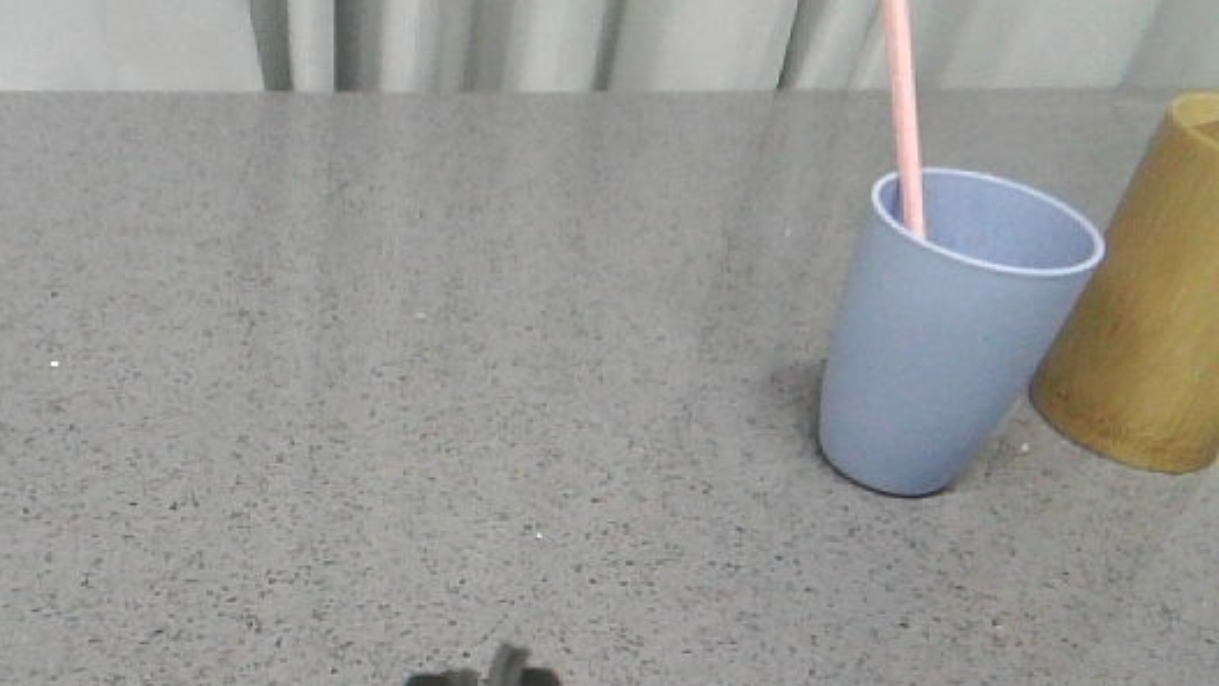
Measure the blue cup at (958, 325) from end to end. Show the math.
Actual size ~ 12.0 cm
Edges: (910, 495), (1000, 178)
Size in pixels = sqrt((1000 - 910)**2 + (495 - 178)**2) = 330 px
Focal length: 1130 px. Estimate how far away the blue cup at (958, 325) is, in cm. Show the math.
Distance from the camera = focal length * actual size / size in pixels = 1130 * 12.0 / 330 = 41.1 cm
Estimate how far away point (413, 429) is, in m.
0.44
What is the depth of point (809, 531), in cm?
41.7
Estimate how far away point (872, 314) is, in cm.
40.0
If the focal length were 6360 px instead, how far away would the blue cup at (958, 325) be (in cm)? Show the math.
Distance from the camera = focal length * actual size / size in pixels = 6360 * 12.0 / 330 = 231.3 cm
